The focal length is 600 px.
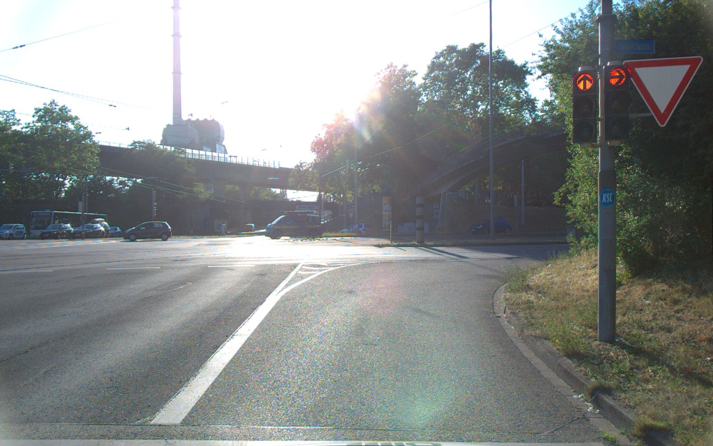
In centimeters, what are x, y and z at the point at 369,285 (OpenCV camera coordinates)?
(16, 146, 1384)

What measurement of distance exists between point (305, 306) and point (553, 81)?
6.90m

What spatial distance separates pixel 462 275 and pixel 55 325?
34.5 feet

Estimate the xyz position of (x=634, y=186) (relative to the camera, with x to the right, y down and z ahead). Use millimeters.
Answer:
(4606, -526, 10159)

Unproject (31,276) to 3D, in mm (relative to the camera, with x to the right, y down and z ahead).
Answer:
(-8782, 1439, 15890)

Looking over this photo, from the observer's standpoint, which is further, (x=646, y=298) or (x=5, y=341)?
(x=646, y=298)

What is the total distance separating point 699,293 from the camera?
8.41m

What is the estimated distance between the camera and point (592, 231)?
1250cm

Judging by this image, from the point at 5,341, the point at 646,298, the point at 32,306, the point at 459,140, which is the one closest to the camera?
the point at 5,341

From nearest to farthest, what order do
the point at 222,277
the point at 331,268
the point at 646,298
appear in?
the point at 646,298, the point at 222,277, the point at 331,268

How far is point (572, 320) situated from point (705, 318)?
156cm

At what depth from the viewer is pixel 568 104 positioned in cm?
1201

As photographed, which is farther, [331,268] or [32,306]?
[331,268]

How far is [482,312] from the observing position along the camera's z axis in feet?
33.4

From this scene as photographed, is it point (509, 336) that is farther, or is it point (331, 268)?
point (331, 268)

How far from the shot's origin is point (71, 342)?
742 cm

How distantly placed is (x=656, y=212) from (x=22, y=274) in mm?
15739

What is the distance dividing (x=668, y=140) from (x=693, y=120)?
56.8 inches

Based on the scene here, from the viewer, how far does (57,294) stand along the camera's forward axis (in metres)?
12.1

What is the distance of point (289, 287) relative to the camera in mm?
13355

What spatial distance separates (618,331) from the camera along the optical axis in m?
6.96

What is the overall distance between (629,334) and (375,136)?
70511 millimetres

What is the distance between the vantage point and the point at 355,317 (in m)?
9.29
